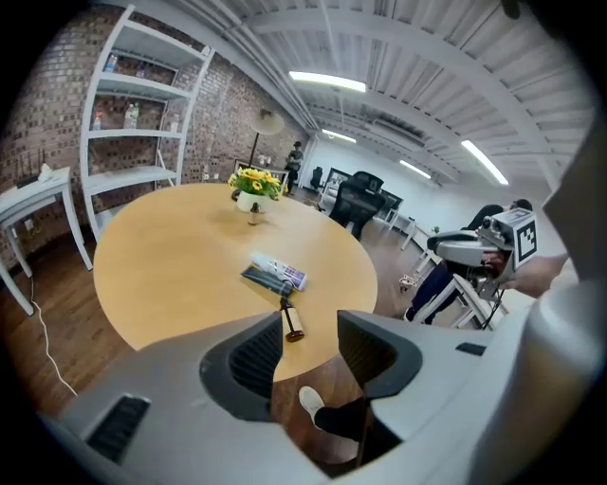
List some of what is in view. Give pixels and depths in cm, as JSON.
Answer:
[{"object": "amber bottle", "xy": [290, 322], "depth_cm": 21.0}]

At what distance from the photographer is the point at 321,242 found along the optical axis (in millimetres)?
563

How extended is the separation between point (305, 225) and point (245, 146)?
3149mm

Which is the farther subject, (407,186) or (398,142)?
(407,186)

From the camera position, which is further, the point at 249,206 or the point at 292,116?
the point at 292,116

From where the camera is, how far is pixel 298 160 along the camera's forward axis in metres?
3.780

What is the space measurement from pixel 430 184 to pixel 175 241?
6842 millimetres

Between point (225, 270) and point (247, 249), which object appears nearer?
point (225, 270)

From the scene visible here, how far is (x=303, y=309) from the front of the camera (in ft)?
0.901

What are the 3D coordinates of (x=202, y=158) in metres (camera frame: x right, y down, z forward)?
(-1.761, -1.340, 1.912)

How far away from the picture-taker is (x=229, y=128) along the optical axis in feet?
6.838

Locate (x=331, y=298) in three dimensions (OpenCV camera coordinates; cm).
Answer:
(5.8, 14.6, 32.5)

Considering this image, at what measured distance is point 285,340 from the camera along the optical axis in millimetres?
208

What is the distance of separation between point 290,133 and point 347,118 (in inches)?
73.14

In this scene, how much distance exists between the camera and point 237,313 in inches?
8.64

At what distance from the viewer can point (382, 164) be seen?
4.718 metres

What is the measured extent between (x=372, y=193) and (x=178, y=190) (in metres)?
1.413

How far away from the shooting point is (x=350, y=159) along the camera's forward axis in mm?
4946
